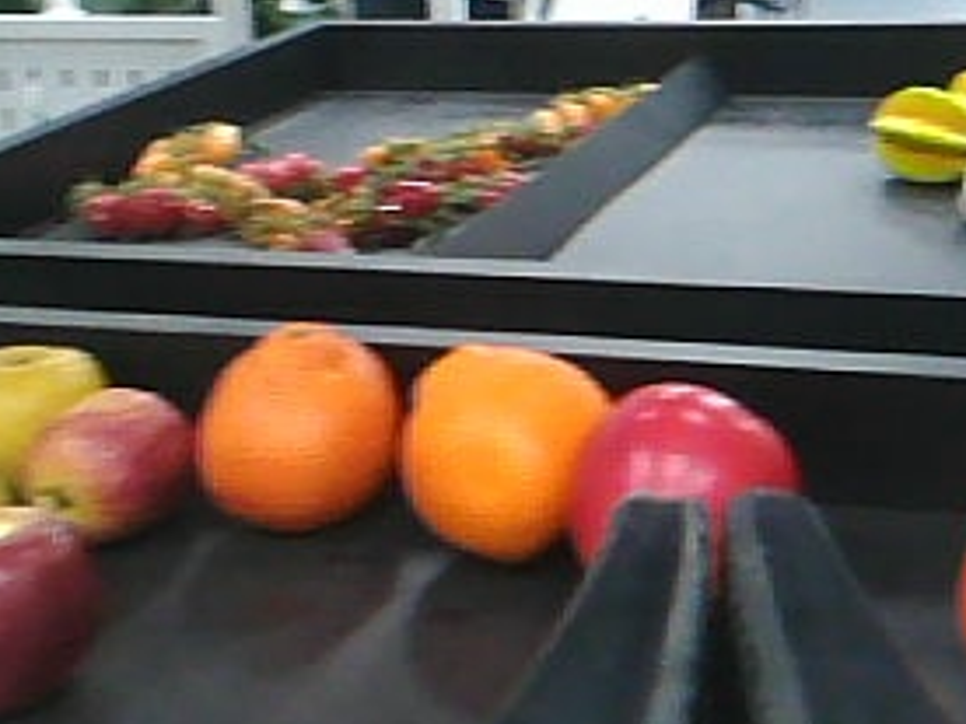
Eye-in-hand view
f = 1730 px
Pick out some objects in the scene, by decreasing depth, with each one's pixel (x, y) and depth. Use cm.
1. red apple: [113, 463]; 80.2 cm
2. orange fruit: [295, 431]; 79.0 cm
3. orange fruit: [491, 442]; 74.7 cm
4. red apple: [663, 438]; 69.9 cm

